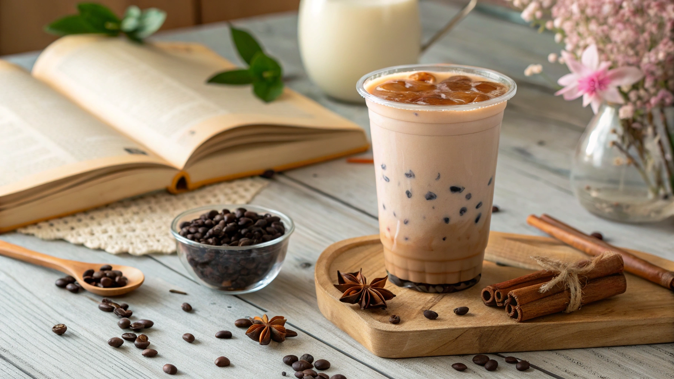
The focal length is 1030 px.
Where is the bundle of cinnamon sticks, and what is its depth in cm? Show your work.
Pixel: (559, 293)
Edges: (486, 304), (623, 274)
Size in pixels = sqrt((623 - 486)^2 + (304 - 274)^2) = 140 px
Actual size ≈ 7.7 cm
Depth = focal length * actual size / size in pixels = 1030 * 7.7 / 140 = 56.6 cm
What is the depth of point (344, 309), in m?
0.568
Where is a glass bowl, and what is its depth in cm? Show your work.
Pixel: (232, 259)
Edges: (176, 248), (282, 259)
Size in pixels = sqrt((282 - 176)^2 + (259 - 248)^2) = 107 px
Actual size ≈ 6.3 cm
Depth = focal length * actual size / size in pixels = 1030 * 6.3 / 107 = 60.6 cm
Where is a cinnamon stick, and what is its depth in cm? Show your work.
Pixel: (564, 298)
Edges: (510, 315), (626, 282)
Size in pixels = sqrt((626 - 510)^2 + (315 - 282)^2) = 121 px
Actual size ≈ 6.6 cm
Depth = focal length * actual size / size in pixels = 1030 * 6.6 / 121 = 56.2 cm
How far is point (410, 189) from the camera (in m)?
0.565
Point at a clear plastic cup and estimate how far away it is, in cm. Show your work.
Pixel: (435, 181)
Edges: (433, 291), (437, 64)
Size in pixels = sqrt((437 - 433)^2 + (291 - 64)^2) = 227 px
Actual size ≈ 12.5 cm
Depth = focal length * actual size / size in pixels = 1030 * 12.5 / 227 = 56.7 cm
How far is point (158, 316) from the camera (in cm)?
58.7
